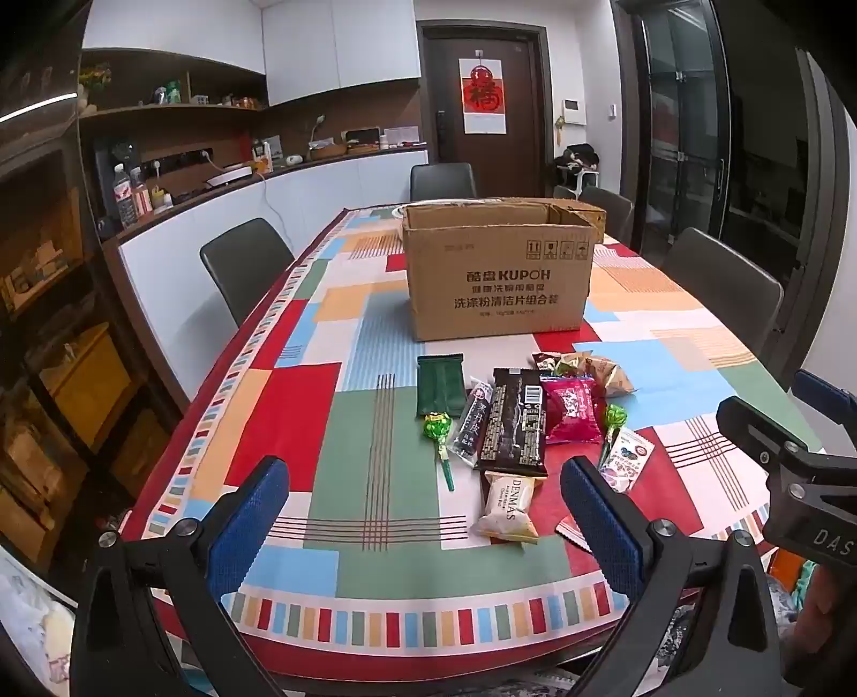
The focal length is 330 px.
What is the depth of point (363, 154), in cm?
181.2
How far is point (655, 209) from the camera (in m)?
1.496
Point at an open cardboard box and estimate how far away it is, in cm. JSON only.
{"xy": [501, 274], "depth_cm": 36.9}
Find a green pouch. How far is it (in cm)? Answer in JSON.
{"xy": [441, 386], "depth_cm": 34.9}
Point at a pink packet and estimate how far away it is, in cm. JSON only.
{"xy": [571, 410], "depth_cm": 27.7}
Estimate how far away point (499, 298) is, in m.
0.390
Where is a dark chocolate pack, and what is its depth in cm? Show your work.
Position in the image: (516, 424)
Edge pixels: (483, 421), (545, 424)
Size in pixels = √((545 − 483)² + (424 − 421)²) = 62 px
Real size ≈ 5.8 cm
Distance = focal length × real size / size in pixels = 330 × 5.8 / 62 = 30.9 cm
